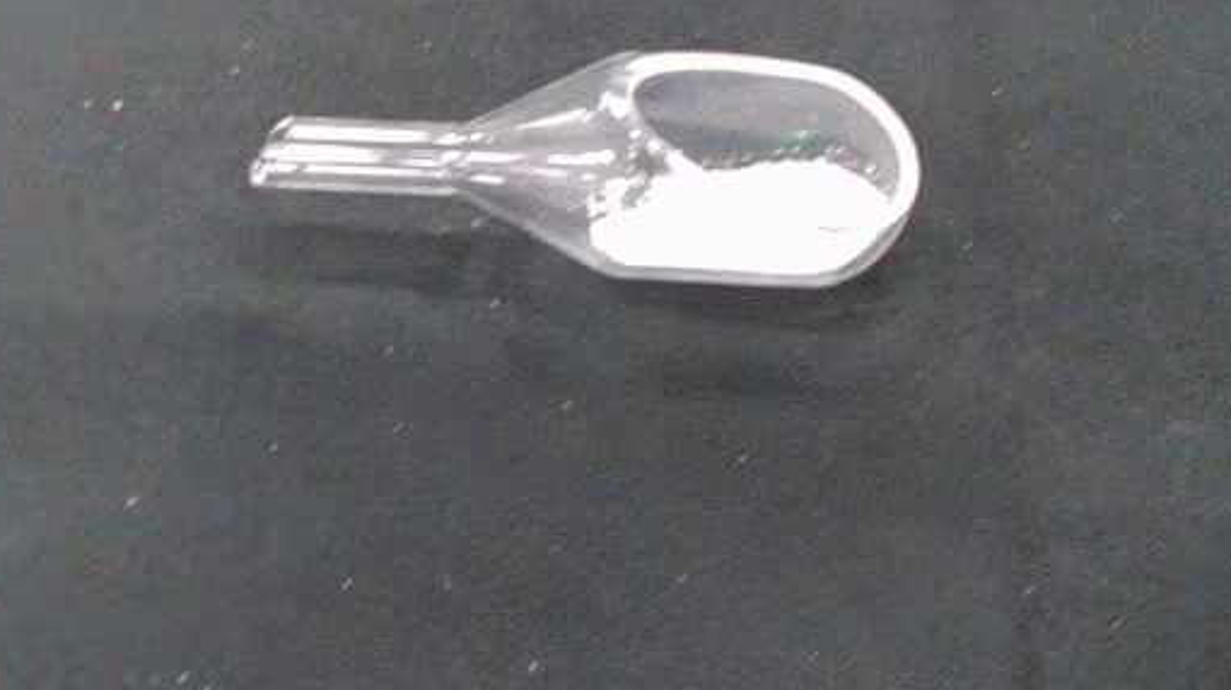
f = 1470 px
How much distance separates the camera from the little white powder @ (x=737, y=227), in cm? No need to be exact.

approximately 23 centimetres

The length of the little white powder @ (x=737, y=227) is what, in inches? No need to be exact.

approximately 2 inches

